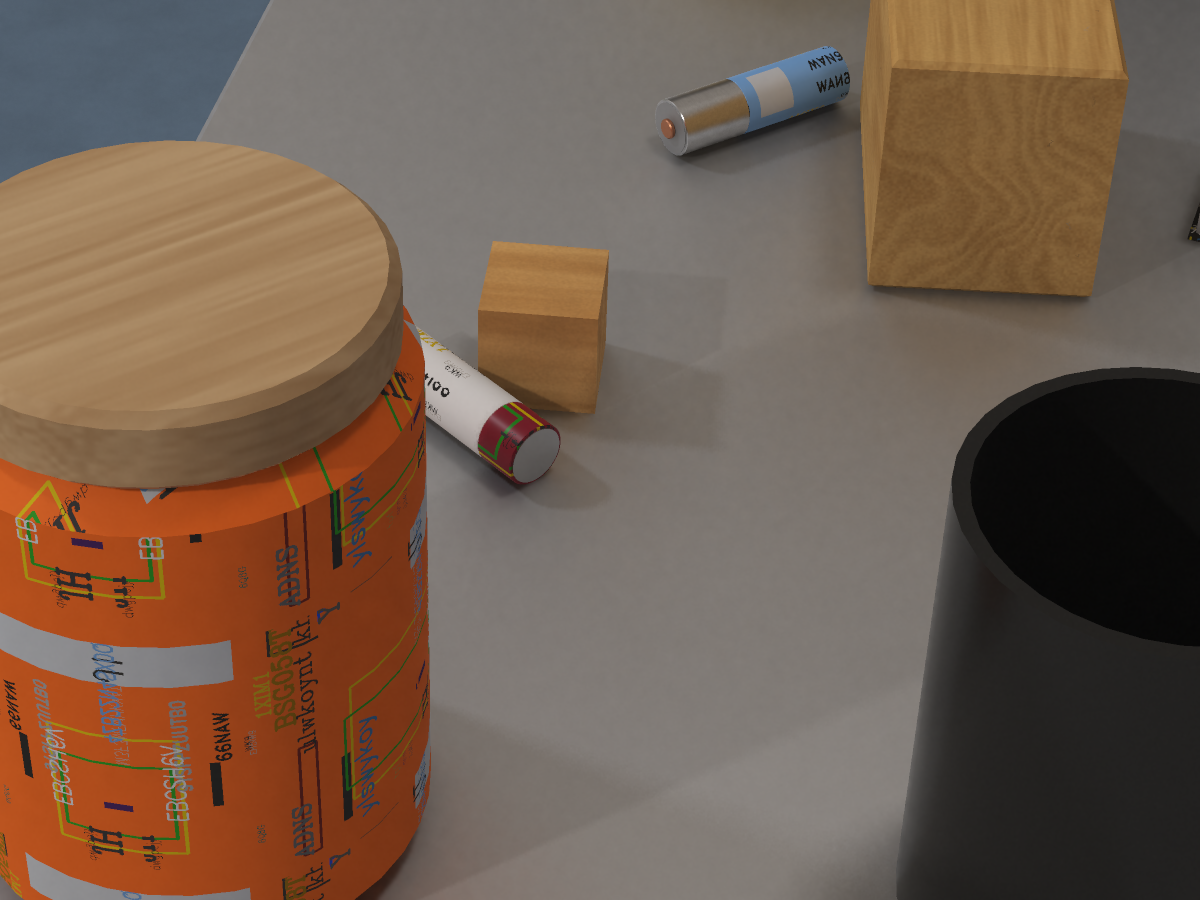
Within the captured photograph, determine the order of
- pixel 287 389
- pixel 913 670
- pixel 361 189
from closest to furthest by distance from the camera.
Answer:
pixel 287 389 < pixel 913 670 < pixel 361 189

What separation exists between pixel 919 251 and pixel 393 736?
0.21m

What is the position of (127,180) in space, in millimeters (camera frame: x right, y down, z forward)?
(-77, -44, 451)

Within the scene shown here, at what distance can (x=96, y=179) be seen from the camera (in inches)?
17.77

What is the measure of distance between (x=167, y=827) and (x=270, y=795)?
0.058 feet

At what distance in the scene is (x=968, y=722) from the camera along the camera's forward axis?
1.461 feet

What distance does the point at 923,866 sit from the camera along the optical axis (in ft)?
1.56

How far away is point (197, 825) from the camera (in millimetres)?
454

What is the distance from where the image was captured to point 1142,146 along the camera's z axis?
2.260 feet

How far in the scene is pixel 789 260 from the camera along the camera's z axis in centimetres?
64.7

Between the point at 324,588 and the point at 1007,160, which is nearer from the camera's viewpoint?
the point at 324,588

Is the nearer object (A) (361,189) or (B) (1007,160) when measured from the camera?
(B) (1007,160)

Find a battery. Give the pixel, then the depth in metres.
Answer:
[486,416], 0.578 metres

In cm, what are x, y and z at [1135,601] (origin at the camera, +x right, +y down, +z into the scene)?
(9.6, 2.7, 49.5)

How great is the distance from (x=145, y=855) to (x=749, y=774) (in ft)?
0.39

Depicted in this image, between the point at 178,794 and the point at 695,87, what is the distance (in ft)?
1.01

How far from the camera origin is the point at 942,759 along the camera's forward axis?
0.46 m

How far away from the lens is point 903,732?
528mm
